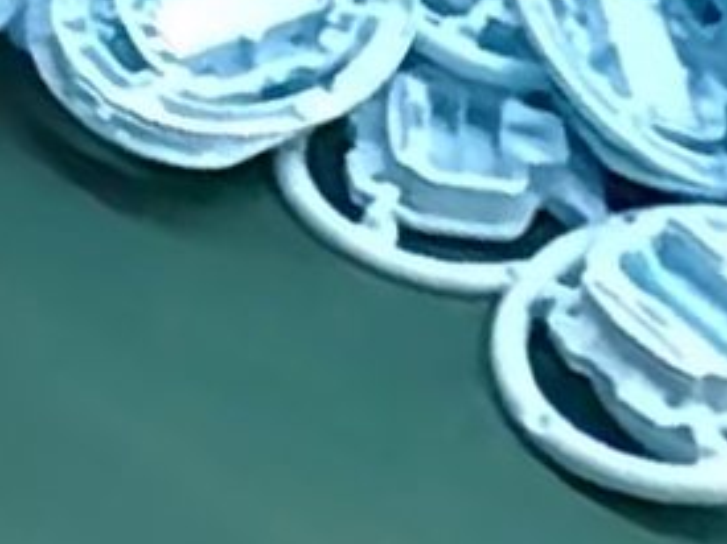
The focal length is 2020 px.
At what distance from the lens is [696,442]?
1.717 ft

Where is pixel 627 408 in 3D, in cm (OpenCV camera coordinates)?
(6.8, 3.5, 53.4)

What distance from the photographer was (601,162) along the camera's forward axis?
0.62 meters

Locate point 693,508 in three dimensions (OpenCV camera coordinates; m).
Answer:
(0.083, 0.059, 0.521)

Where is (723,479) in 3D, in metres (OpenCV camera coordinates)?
(0.090, 0.052, 0.520)

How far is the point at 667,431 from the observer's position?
526 mm

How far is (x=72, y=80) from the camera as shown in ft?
1.94

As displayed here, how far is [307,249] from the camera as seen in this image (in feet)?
1.94

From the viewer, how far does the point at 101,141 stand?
59.5 centimetres

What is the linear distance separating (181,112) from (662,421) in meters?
0.16

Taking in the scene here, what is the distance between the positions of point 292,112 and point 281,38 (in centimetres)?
3.2

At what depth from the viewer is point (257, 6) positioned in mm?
612

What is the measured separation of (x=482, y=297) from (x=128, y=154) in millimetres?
112

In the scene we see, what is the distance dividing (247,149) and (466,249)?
0.07m

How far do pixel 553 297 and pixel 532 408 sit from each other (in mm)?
37

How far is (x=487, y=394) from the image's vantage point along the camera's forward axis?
1.821 feet

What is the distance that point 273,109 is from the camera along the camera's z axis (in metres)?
0.58
